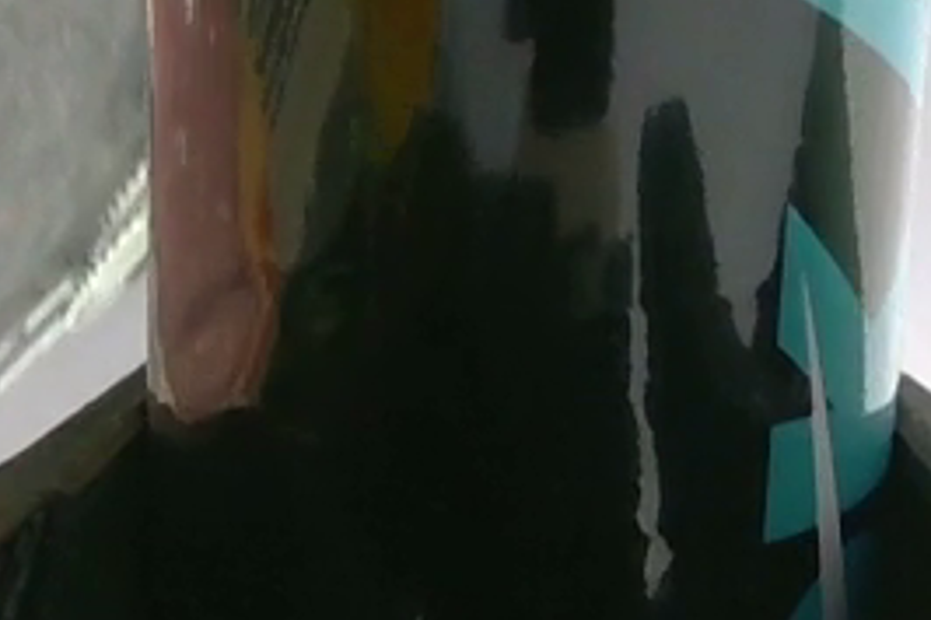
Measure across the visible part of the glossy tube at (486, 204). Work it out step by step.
True size ≈ 5.7 cm
Edges: (152, 204), (904, 204)
Size in the image = 904 − 152 = 752 px
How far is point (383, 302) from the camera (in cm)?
9.2
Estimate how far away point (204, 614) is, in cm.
10.5
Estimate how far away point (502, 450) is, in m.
0.092
